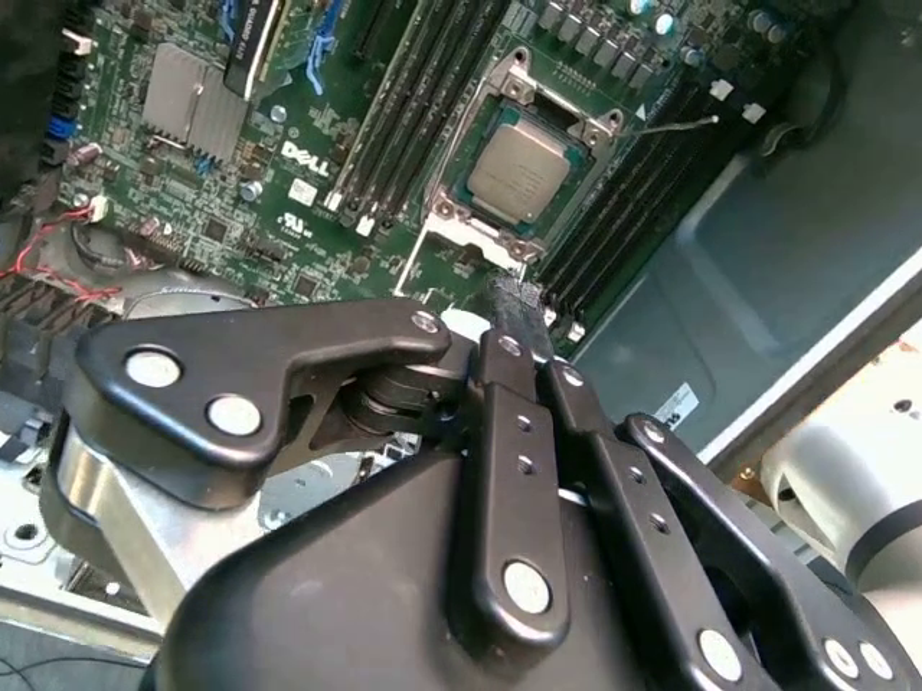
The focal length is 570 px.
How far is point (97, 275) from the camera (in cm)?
33.7
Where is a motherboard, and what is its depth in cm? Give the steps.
Position in the image: (442, 151)
Endpoints: (61, 177), (713, 177)
Apparent size = 713 - 61 = 652 px
Physical size ~ 35.6 cm
Distance from the camera = focal length * physical size / apparent size = 570 * 35.6 / 652 = 31.1 cm
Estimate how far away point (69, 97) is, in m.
0.29
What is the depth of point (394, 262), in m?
0.33
